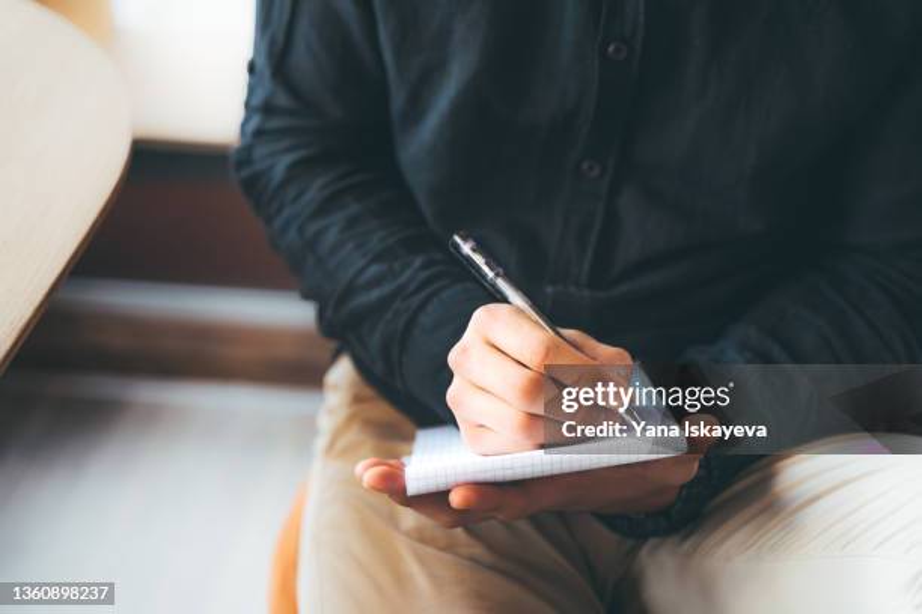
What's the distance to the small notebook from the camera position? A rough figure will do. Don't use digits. Six hundred forty-eight millimetres.
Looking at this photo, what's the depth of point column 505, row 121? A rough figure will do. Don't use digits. Seven hundred sixty-seven millimetres.
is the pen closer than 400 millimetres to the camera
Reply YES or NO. NO.
